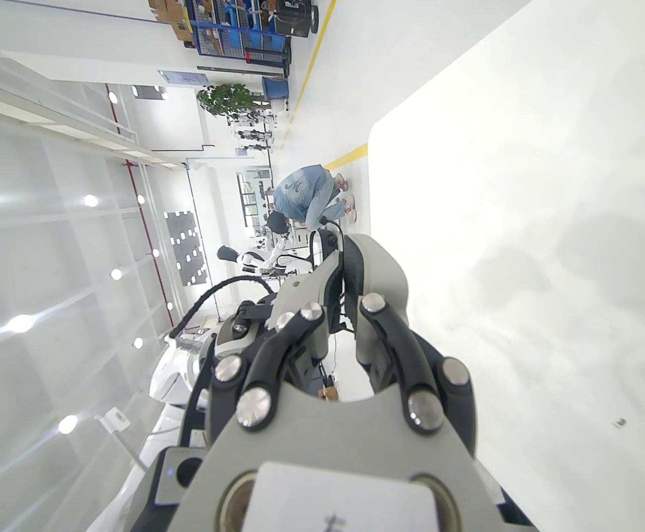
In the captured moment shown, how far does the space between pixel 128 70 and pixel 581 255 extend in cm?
592.1

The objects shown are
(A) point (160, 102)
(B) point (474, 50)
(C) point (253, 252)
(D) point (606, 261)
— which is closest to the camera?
(D) point (606, 261)

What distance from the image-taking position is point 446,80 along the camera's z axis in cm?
31.1

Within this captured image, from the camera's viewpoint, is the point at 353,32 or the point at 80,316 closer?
the point at 353,32

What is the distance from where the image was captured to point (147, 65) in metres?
3.675

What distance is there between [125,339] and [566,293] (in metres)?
6.690

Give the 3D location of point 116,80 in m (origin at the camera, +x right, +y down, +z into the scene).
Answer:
(-3.873, -2.893, 3.855)

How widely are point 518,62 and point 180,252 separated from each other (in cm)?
742.9

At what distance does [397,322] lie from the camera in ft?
0.261

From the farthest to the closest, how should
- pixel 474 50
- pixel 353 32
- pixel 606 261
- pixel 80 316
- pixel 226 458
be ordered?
pixel 80 316 → pixel 353 32 → pixel 474 50 → pixel 606 261 → pixel 226 458

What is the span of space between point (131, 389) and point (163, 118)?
6051 millimetres

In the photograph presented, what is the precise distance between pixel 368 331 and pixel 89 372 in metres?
6.066

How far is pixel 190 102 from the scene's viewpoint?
540.5cm

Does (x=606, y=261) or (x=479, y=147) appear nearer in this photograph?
(x=606, y=261)

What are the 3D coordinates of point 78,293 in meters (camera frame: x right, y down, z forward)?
(-4.494, 0.767, 3.830)

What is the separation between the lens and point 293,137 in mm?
4846

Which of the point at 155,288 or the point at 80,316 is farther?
the point at 155,288

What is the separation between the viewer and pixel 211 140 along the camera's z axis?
18.977ft

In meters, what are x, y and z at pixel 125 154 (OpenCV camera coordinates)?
(-4.772, -2.079, 4.969)

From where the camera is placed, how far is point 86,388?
3727 mm

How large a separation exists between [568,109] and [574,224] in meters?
0.102

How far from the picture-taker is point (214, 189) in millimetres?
6094

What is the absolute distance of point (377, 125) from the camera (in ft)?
1.642
